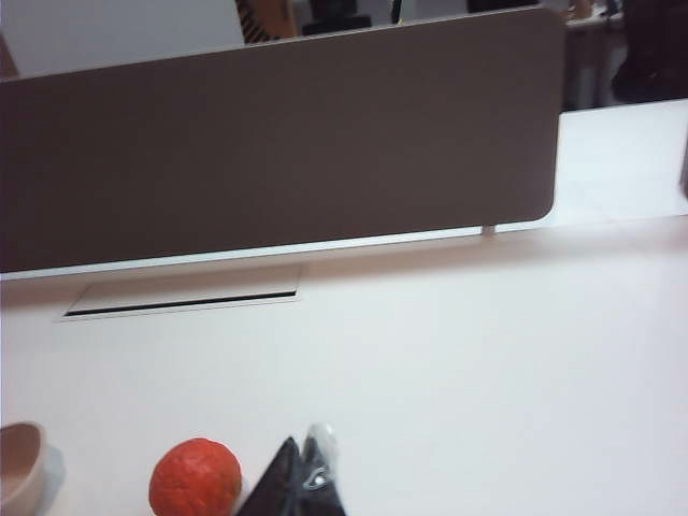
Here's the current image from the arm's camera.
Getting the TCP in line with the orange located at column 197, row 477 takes 11.9 centimeters to the left and 28.0 centimeters down.
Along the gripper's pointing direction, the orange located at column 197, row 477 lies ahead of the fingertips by 18.1 centimeters.
